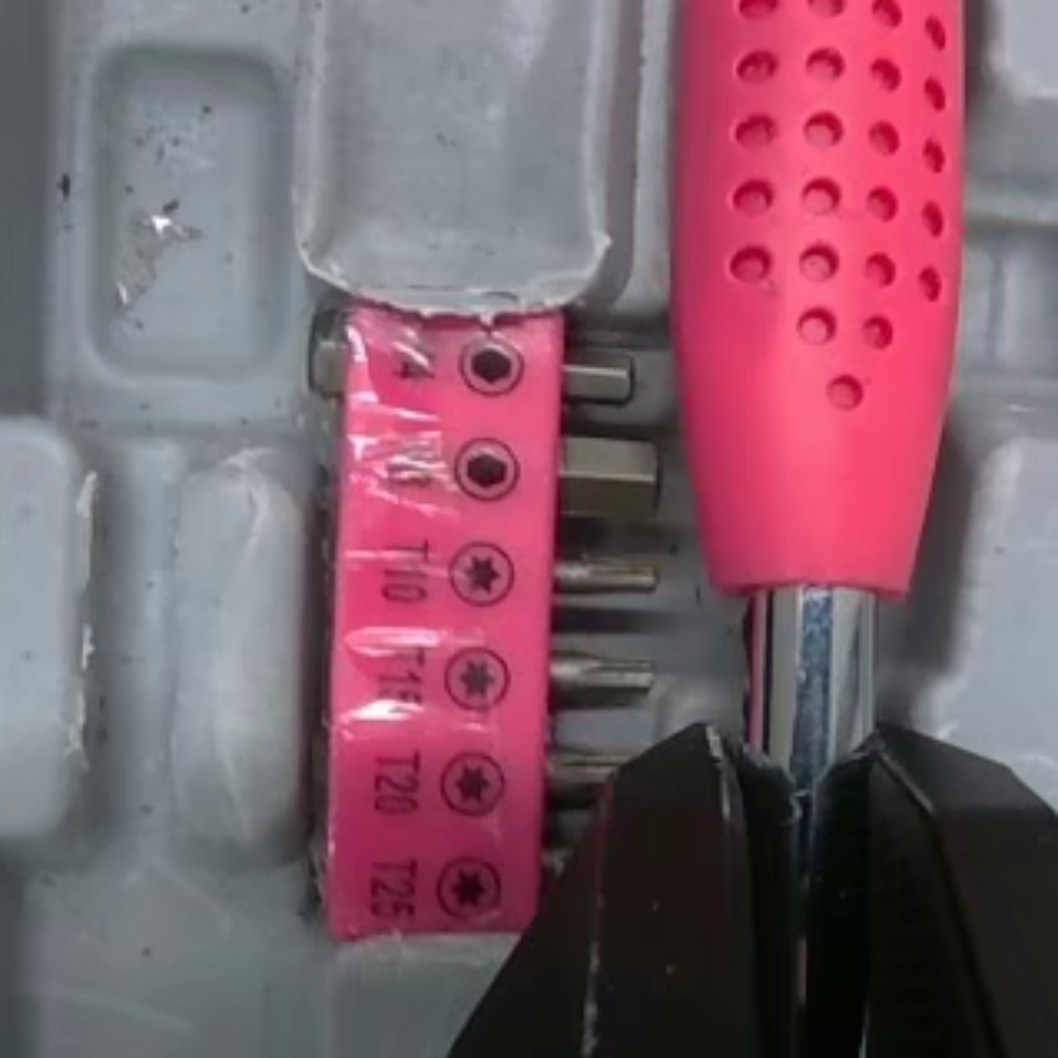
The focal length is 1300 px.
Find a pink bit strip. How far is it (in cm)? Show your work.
Position in the image: (436, 651)
Opposite edges: (427, 934), (454, 317)
Apparent size = √((454 − 427)² + (934 − 317)²) = 618 px
Physical size ≈ 4.5 cm
Depth = focal length × physical size / apparent size = 1300 × 4.5 / 618 = 9.5 cm
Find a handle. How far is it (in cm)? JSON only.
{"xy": [817, 184], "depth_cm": 9.3}
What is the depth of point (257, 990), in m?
0.097
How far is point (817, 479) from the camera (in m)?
0.093
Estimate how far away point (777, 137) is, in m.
0.093
